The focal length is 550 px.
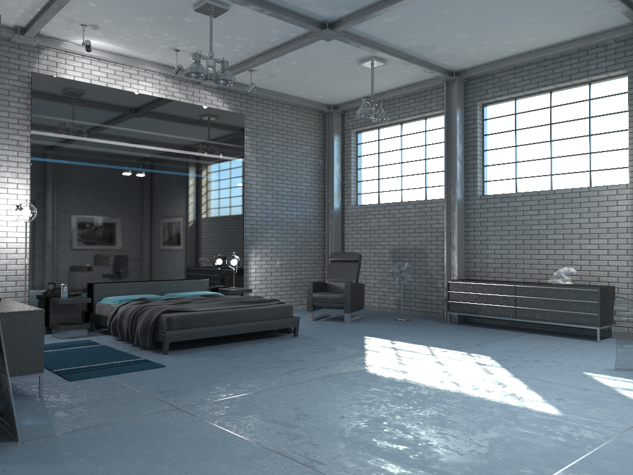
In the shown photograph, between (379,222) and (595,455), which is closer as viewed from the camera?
(595,455)

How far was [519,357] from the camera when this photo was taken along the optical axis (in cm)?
590

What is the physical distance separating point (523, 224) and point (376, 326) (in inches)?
105

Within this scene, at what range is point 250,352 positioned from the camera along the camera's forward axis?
242 inches

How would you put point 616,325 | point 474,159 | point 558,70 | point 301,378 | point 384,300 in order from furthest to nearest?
point 384,300 → point 474,159 → point 558,70 → point 616,325 → point 301,378

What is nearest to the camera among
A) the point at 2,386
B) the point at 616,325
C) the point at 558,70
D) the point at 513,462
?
the point at 513,462

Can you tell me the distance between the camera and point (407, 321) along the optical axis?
8801 mm

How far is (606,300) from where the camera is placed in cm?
697

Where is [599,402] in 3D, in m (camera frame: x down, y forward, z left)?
(1.25, 4.17, -2.15)

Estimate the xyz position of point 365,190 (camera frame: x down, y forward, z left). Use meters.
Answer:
(-0.93, 10.81, -0.96)

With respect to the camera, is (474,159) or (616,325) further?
(474,159)

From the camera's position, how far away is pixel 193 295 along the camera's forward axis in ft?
26.6

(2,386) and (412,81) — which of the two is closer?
(2,386)

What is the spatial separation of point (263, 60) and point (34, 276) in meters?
4.32

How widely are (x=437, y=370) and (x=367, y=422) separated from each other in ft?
5.85

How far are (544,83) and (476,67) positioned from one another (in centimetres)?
107

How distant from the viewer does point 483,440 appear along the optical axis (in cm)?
334

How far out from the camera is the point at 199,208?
8927mm

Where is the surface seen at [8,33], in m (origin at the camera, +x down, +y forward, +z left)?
(-2.62, 7.04, 3.95)

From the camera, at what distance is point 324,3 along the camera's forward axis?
6347 millimetres

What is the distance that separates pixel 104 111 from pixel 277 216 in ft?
11.7

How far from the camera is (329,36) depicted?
701cm

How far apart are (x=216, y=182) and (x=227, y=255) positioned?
1238 millimetres
